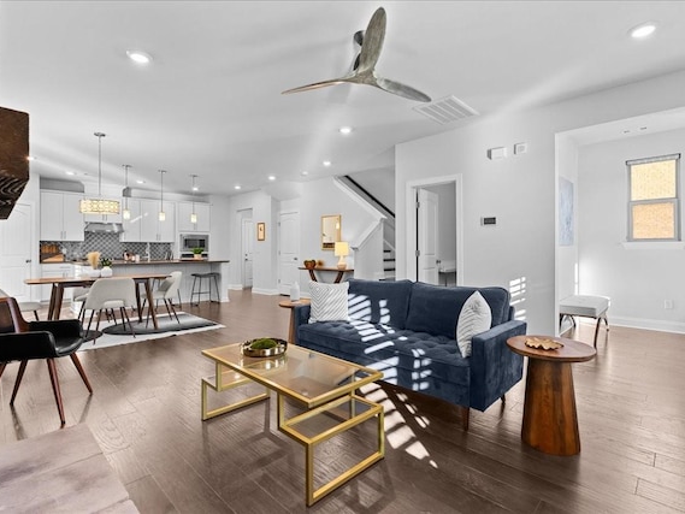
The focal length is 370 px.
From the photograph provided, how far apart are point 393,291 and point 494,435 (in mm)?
1585

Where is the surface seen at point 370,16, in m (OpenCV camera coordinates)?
(0.19, -1.65, 2.54)

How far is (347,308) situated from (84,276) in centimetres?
392

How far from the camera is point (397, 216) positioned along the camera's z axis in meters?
5.62

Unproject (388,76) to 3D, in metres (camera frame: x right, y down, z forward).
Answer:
(0.43, -1.69, 3.47)

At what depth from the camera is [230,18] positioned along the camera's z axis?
8.61 ft

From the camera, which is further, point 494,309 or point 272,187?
point 272,187

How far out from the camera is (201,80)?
355 centimetres

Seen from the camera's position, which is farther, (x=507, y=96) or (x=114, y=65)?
(x=507, y=96)

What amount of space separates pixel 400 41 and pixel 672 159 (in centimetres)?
442

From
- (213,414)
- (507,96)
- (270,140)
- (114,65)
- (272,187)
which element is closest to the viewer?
(213,414)

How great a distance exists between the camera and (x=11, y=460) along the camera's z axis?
985mm

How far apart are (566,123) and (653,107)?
75cm

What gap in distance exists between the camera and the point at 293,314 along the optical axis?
3.79 meters

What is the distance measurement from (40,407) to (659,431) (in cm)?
432

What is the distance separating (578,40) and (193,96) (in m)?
3.55

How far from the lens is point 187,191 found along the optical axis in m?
10.1

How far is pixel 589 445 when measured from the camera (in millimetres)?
2215

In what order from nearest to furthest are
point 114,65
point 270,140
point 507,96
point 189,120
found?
point 114,65 → point 507,96 → point 189,120 → point 270,140

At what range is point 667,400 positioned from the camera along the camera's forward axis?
9.17 ft

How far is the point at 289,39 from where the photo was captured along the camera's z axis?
9.36 feet

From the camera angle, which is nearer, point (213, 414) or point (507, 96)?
point (213, 414)

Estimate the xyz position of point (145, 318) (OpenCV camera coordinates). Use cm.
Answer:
(-321, 100, 623)
